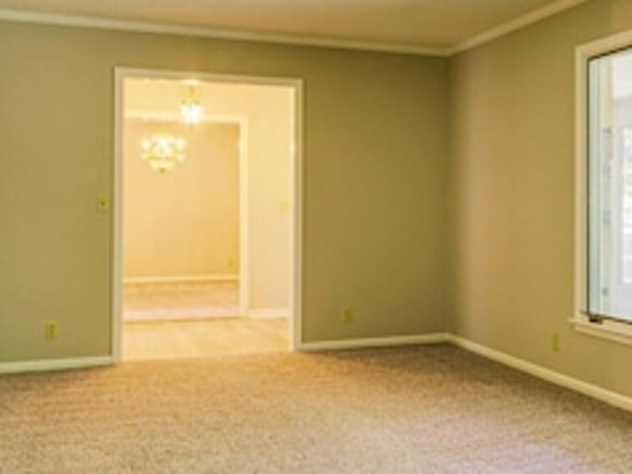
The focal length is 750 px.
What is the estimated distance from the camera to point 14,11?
593 cm

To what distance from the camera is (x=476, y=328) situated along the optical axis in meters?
6.26

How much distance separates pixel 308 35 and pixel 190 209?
20.6 feet

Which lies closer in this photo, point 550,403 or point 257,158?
point 550,403

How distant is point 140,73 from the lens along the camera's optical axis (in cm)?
622

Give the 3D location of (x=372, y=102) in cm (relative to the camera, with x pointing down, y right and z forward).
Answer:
(-119, 53, 659)

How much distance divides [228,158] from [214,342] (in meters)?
5.64

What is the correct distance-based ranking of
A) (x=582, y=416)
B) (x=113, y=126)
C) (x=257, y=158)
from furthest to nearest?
(x=257, y=158)
(x=113, y=126)
(x=582, y=416)

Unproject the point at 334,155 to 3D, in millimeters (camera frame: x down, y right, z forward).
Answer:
(-707, 203, 6537)

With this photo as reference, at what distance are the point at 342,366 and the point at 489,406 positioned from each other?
1.56 m

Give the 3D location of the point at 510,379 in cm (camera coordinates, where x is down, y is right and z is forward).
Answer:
(102, 142, 525)

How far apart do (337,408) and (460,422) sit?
79 cm

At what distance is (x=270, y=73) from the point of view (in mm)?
6394

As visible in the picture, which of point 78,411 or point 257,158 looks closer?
point 78,411

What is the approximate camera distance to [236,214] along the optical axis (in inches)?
482

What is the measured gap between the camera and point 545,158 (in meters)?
5.20

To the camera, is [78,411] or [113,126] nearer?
[78,411]

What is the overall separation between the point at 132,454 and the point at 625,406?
2.78 m

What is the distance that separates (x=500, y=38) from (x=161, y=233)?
751 cm

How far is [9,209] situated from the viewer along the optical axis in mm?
6018

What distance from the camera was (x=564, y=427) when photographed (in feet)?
13.3

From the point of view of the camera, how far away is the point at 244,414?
15.2ft

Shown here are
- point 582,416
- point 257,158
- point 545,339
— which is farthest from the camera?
point 257,158
